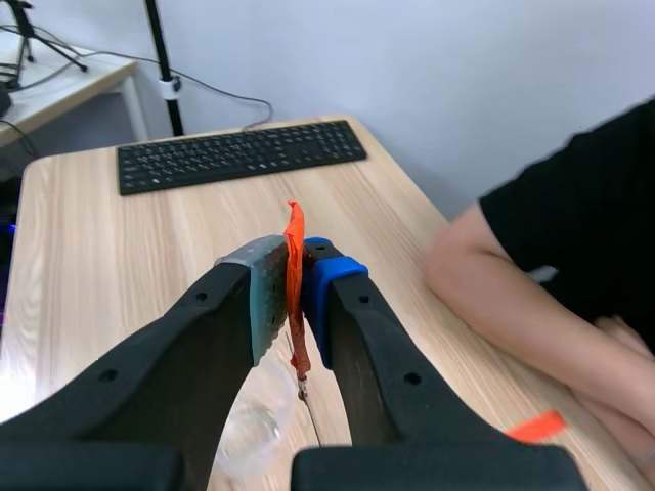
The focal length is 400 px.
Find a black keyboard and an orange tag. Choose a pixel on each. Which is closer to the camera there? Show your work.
Black keyboard: pixel (206, 159), depth ~ 67.4 cm
Orange tag: pixel (294, 288), depth ~ 12.0 cm
Depths: 12.0 < 67.4
Answer: orange tag
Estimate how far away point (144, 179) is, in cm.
62.7
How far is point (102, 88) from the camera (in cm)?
87.9
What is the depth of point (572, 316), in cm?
41.6
